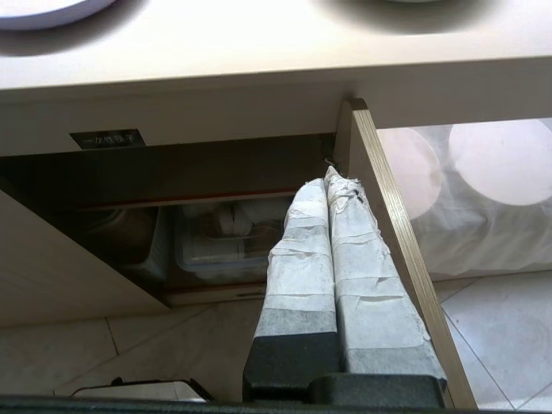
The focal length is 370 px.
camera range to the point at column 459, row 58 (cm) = 31.3
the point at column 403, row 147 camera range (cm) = 79.9
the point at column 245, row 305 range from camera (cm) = 113.1
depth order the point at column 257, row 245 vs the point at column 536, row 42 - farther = point at column 257, row 245
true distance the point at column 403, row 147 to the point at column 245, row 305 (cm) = 65.3
